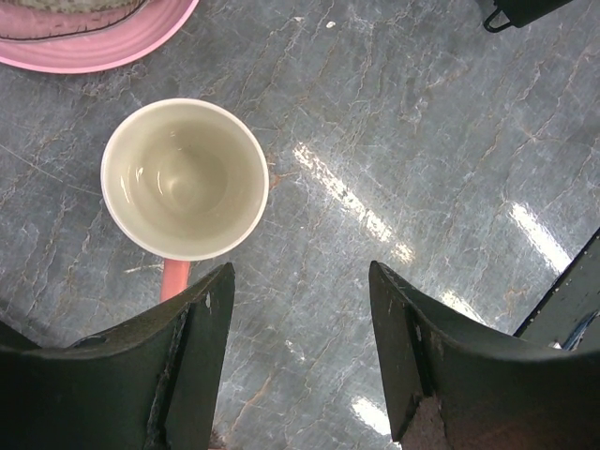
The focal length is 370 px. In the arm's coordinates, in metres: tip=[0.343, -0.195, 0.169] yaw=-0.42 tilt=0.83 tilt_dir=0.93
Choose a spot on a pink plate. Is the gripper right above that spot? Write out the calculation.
Pink plate: pixel (107, 49)
Spot straight below the gripper: (259, 235)
Gap right in the image: about -0.102 m
Gap up in the image: about 0.128 m
Image right, in the arm's axes = (cos(yaw), sin(yaw)) = (cos(-0.42), sin(-0.42)) = (0.913, -0.408)
Image up, in the arm's axes = (-sin(yaw), cos(yaw)) = (0.408, 0.913)
Move = gap right * image right + gap up * image up = -0.102 * (0.913, -0.408) + 0.128 * (0.408, 0.913) = (-0.041, 0.158) m
Target = tip + move = (0.343, -0.195) + (-0.041, 0.158) = (0.302, -0.037) m
Length of the move = sqrt((-0.041)^2 + 0.158^2) = 0.163 m
Lined up (within 0.02 m)? 0.163 >= 0.02, so no
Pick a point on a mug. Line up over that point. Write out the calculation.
Mug: pixel (184, 173)
Spot straight below the gripper: (259, 235)
Gap right in the image: about -0.058 m
Gap up in the image: about 0.050 m
Image right, in the arm's axes = (cos(yaw), sin(yaw)) = (cos(-0.42), sin(-0.42)) = (0.913, -0.408)
Image up, in the arm's axes = (-sin(yaw), cos(yaw)) = (0.408, 0.913)
Move = gap right * image right + gap up * image up = -0.058 * (0.913, -0.408) + 0.050 * (0.408, 0.913) = (-0.033, 0.069) m
Target = tip + move = (0.343, -0.195) + (-0.033, 0.069) = (0.310, -0.126) m
Length of the move = sqrt((-0.033)^2 + 0.069^2) = 0.076 m
Lined up already (within 0.02 m)? 0.076 >= 0.02, so no
